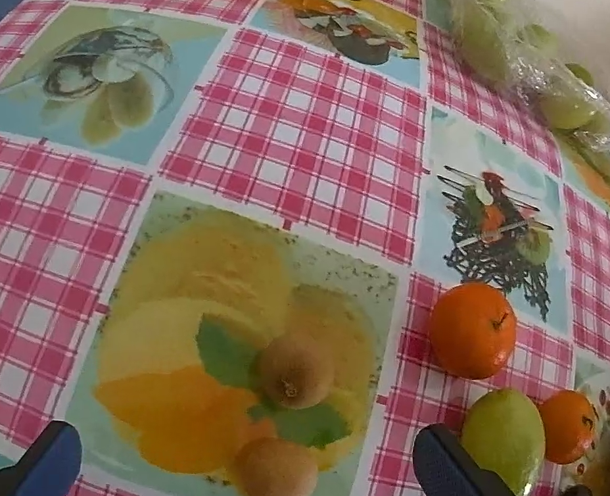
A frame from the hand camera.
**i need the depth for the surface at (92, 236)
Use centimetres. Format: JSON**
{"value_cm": 14.6}

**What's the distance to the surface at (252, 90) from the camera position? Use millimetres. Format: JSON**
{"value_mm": 200}

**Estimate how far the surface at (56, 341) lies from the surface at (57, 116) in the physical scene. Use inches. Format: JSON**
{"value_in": 4.4}

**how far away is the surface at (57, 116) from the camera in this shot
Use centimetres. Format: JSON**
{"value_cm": 16.4}

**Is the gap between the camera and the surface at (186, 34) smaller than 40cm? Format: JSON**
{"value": true}

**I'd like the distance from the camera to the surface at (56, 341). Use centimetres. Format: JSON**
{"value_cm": 12.5}

